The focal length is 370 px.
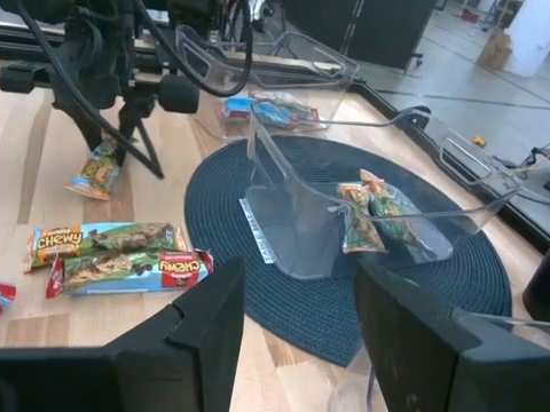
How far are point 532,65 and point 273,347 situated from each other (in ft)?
17.247

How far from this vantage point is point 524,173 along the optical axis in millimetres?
3156

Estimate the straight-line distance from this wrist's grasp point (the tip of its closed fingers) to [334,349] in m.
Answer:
0.216

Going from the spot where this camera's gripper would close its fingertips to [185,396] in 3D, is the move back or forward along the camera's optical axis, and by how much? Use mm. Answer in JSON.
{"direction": "back", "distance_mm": 56}

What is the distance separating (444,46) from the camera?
464.4cm

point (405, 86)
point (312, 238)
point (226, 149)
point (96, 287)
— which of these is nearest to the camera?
point (96, 287)

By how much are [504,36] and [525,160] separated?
203.0cm

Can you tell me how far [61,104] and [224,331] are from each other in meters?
0.364

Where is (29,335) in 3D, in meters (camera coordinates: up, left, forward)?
(-0.090, 0.170, 0.249)

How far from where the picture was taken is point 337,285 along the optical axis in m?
0.355

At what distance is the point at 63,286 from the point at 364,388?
0.237 m

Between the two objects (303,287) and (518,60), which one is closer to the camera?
(303,287)

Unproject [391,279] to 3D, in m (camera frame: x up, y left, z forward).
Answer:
(-0.017, -0.027, 0.089)

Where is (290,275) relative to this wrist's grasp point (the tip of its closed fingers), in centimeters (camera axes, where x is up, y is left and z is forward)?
(-4.6, -0.7, 24.1)

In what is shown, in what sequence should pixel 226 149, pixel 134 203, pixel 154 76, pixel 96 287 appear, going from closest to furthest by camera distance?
pixel 96 287
pixel 134 203
pixel 226 149
pixel 154 76

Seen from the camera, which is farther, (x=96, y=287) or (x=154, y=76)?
(x=154, y=76)

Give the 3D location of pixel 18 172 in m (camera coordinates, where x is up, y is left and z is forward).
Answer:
(0.035, 0.264, 0.373)

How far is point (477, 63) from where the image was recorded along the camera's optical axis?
14.962 feet

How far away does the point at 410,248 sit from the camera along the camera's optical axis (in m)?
0.404

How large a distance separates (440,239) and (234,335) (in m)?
0.367

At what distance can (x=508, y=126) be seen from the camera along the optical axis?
3.646 m

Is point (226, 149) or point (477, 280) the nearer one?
point (477, 280)

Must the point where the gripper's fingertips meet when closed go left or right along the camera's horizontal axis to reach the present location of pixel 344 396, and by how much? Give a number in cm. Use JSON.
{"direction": "right", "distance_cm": 4.3}

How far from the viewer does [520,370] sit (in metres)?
0.046

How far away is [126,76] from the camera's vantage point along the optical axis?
355mm

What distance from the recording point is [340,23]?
3.840 meters

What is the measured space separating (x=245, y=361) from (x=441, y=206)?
37.1 cm
